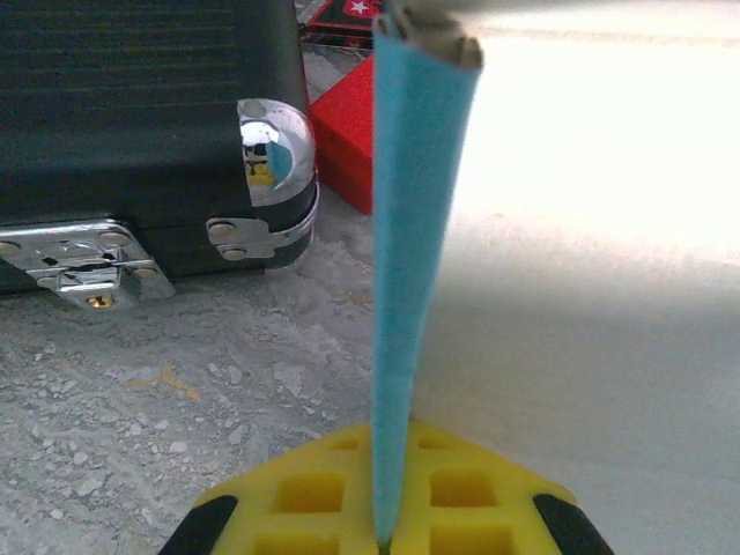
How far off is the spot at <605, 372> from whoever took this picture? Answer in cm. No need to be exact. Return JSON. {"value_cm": 13}
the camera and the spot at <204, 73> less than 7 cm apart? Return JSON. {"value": false}
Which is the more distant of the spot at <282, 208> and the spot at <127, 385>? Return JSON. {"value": "spot at <127, 385>"}
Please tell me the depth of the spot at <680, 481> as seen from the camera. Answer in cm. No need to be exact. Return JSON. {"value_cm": 12}
